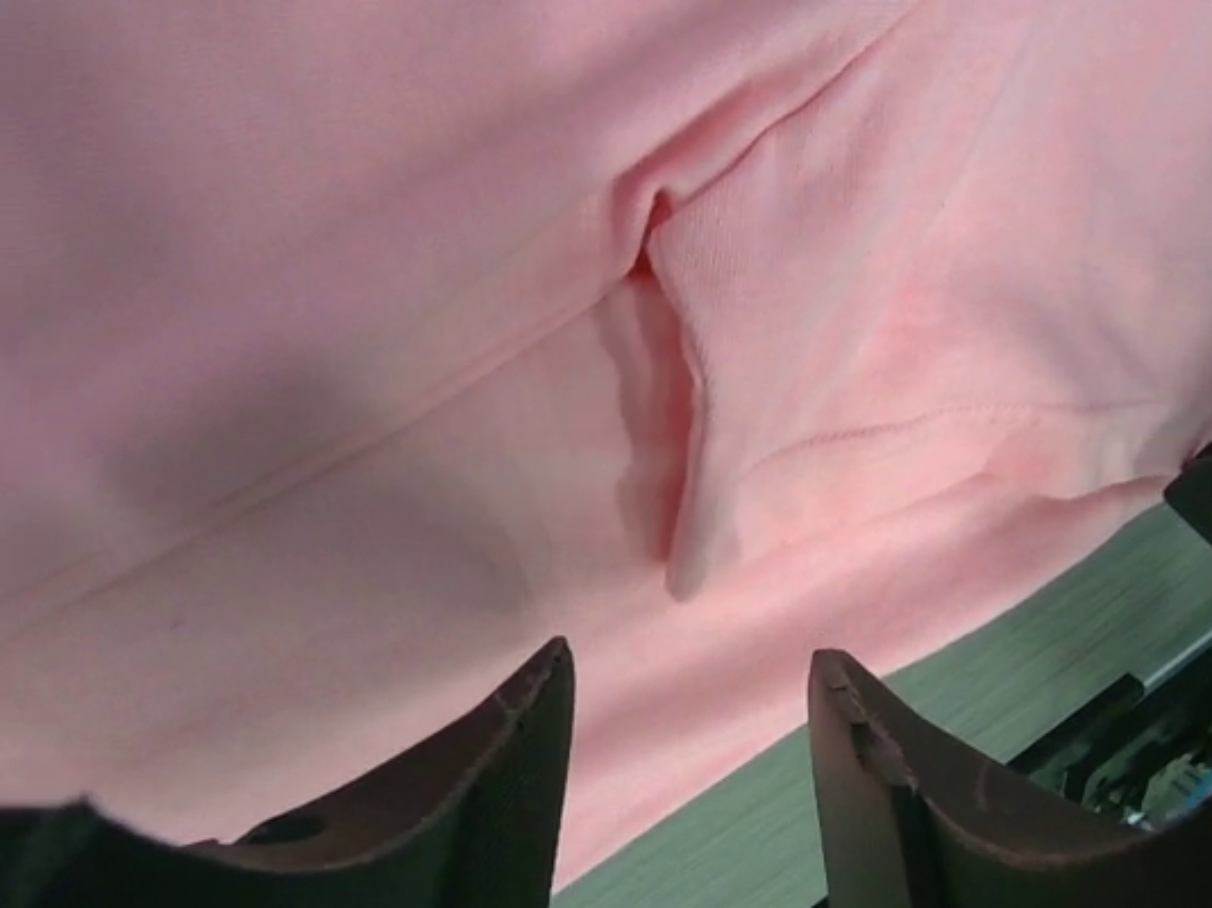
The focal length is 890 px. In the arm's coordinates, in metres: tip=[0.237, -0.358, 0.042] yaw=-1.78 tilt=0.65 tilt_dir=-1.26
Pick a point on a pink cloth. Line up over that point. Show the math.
Pink cloth: at (443, 273)
Going straight down, the gripper lands at: (620, 584)
Gap right in the picture ≈ -0.024 m
Gap up in the picture ≈ 0.062 m
Picture right, in the arm's axes = (cos(yaw), sin(yaw)) = (cos(-1.78), sin(-1.78)) = (-0.208, -0.978)
Picture up, in the arm's axes = (-sin(yaw), cos(yaw)) = (0.978, -0.208)
Move = gap right · picture right + gap up · picture up = -0.024 · (-0.208, -0.978) + 0.062 · (0.978, -0.208) = (0.066, 0.011) m
Target = tip + move = (0.237, -0.358) + (0.066, 0.011) = (0.303, -0.347) m
Distance to move = √(0.066² + 0.011²) = 0.067 m
Lined up before the move (within 0.02 m)? 0.067 ≥ 0.02, so no
